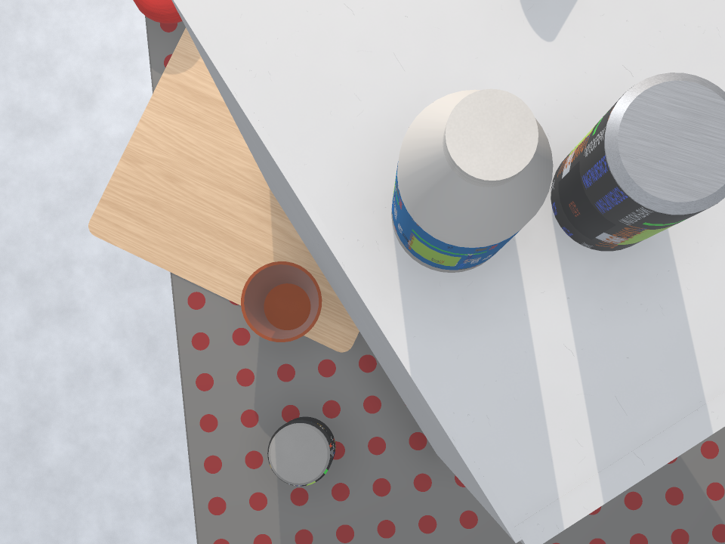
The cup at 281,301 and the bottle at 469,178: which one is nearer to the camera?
The bottle.
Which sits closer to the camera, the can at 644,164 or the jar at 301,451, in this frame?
The can.
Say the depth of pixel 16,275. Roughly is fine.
184 cm.
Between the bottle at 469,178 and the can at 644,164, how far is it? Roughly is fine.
8 cm.
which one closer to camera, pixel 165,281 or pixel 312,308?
Pixel 312,308.
